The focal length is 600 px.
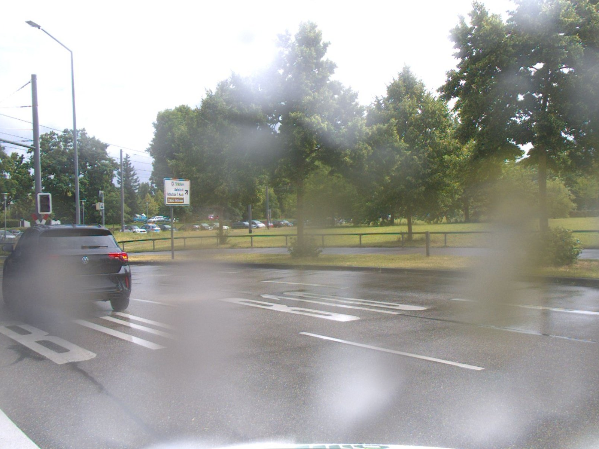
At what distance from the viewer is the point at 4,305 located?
933 cm

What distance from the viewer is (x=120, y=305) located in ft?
33.6

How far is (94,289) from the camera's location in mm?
9867

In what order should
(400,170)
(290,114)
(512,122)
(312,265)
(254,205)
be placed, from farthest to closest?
(254,205) → (400,170) → (290,114) → (312,265) → (512,122)

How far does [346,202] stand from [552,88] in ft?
175

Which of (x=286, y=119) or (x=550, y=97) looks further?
(x=286, y=119)

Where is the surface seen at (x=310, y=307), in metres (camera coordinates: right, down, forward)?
(0.21, 1.47, 11.22)

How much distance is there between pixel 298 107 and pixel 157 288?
46.9 feet

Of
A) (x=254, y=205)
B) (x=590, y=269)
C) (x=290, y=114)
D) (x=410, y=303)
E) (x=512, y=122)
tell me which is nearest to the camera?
(x=410, y=303)

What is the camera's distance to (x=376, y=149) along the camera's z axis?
24822 millimetres

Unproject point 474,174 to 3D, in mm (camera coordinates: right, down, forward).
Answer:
(5606, -1516, 19263)

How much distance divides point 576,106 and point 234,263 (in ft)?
43.0

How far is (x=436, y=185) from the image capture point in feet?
95.5

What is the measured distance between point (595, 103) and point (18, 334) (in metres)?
14.5

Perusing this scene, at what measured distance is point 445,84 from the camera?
1716cm

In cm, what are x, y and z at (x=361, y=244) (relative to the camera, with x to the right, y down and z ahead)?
(310, 94, 3039)

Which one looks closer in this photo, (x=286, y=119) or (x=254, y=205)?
(x=286, y=119)

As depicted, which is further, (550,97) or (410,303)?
(550,97)

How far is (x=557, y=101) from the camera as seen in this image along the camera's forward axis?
16.3 meters

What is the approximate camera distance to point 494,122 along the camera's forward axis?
1742 cm

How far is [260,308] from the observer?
1105cm

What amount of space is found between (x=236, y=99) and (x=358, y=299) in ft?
42.3

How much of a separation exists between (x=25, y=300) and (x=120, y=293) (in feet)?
4.64
